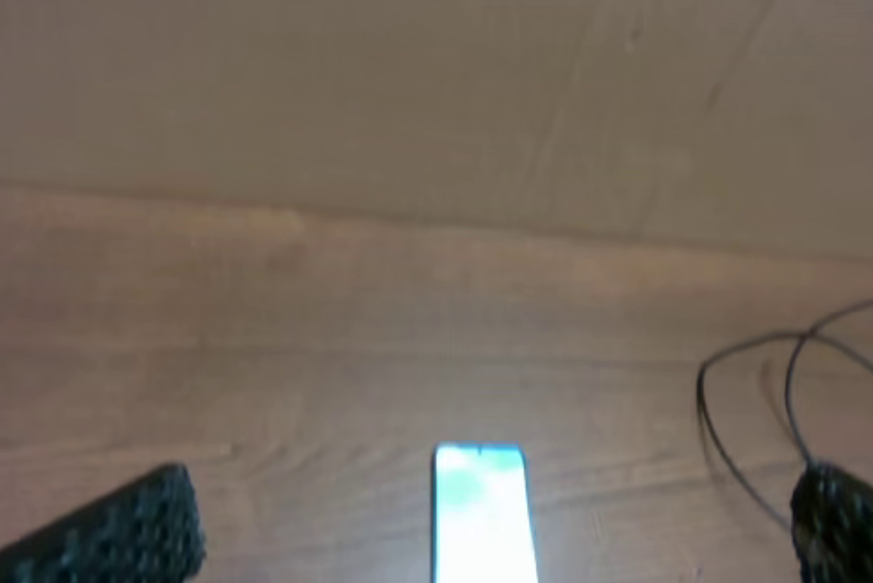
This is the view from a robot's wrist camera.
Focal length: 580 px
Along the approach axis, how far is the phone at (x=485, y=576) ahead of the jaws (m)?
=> about 0.213 m
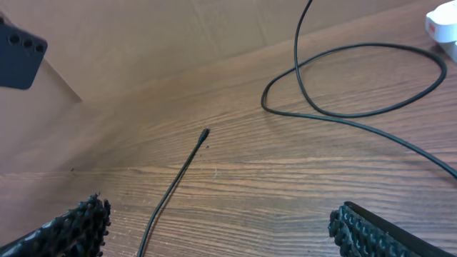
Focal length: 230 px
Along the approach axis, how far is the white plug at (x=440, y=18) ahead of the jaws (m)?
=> about 0.243 m
